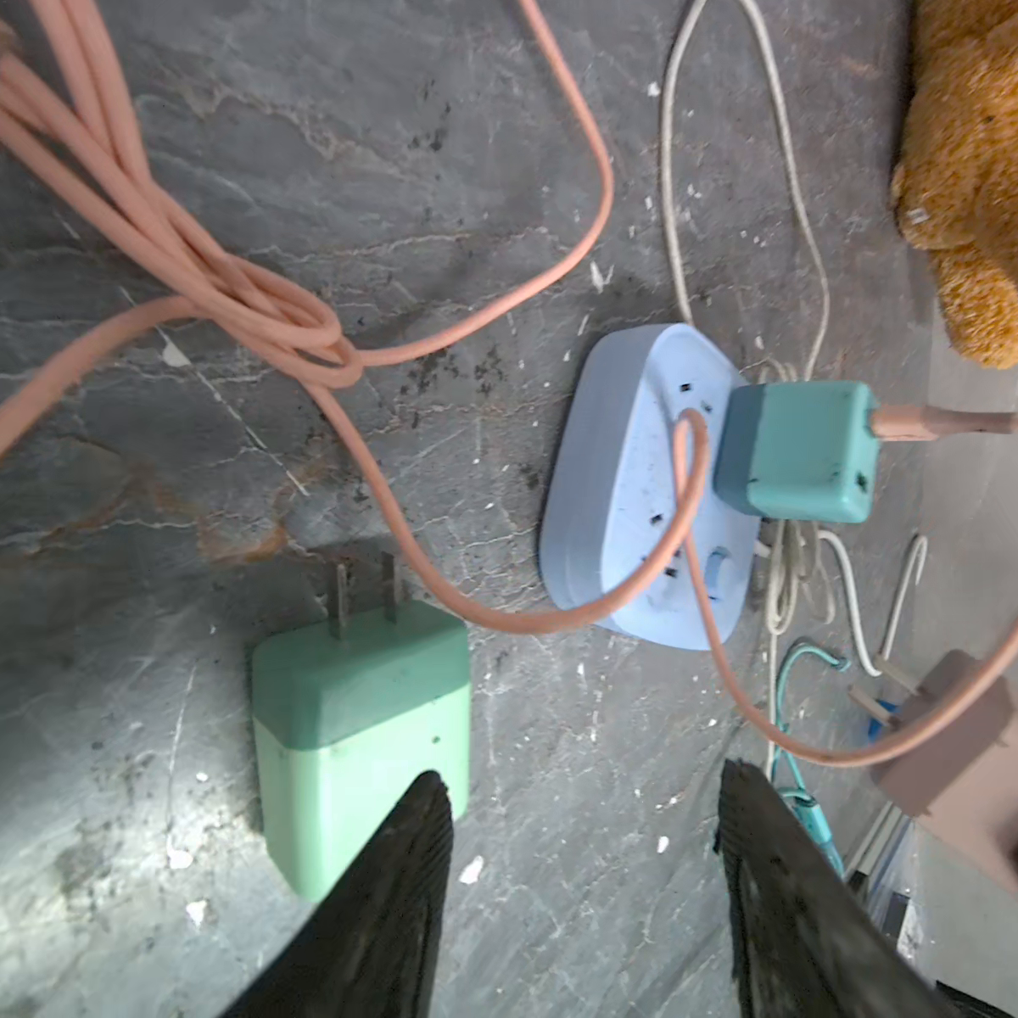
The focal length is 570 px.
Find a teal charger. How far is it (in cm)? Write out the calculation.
Position in the image: (796, 468)
Edges: (793, 519), (802, 382)
Apparent size = sqrt((802 - 793)**2 + (519 - 382)**2) = 137 px
True size ~ 4.3 cm
Distance = focal length * true size / apparent size = 570 * 4.3 / 137 = 17.9 cm
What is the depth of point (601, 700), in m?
0.212
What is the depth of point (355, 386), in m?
0.135
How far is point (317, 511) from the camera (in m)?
0.130
